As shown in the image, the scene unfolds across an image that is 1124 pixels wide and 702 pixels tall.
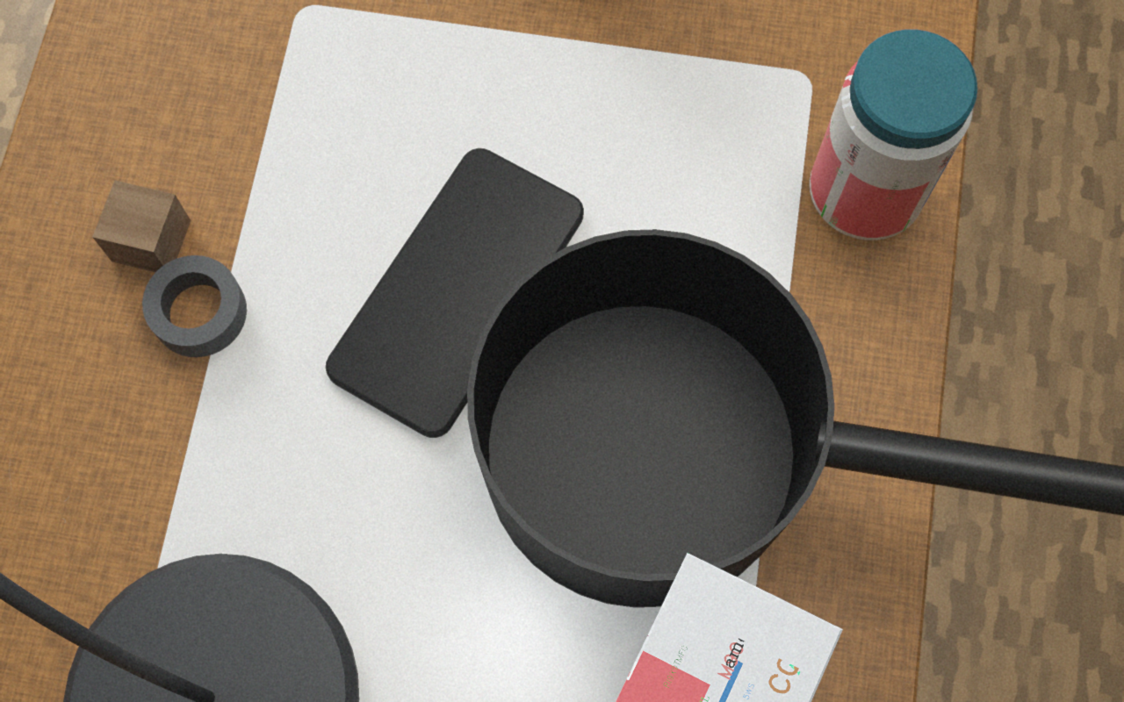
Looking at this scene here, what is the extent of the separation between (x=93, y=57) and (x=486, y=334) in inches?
12.88

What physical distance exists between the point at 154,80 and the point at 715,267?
1.153 ft

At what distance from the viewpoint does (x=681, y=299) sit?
0.76 m

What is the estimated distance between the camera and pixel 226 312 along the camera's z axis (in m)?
0.76

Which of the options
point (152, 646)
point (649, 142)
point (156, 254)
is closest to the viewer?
point (152, 646)

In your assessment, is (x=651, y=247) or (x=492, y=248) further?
(x=492, y=248)

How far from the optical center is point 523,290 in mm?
688

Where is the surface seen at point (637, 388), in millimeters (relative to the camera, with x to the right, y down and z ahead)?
(40, 20, 759)

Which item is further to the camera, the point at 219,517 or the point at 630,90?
the point at 630,90

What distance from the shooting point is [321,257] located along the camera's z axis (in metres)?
0.79

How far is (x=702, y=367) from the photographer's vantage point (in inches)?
30.03

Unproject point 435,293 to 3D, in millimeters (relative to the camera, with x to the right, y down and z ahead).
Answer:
(-68, -31, 772)

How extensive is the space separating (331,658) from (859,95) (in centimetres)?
37.3

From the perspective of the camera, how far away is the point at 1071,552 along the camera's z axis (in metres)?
1.54

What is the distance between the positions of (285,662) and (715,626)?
10.95 inches

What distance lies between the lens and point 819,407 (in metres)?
0.68

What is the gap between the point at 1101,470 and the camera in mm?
630

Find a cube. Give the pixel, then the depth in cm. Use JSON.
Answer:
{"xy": [141, 226], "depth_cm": 75.8}
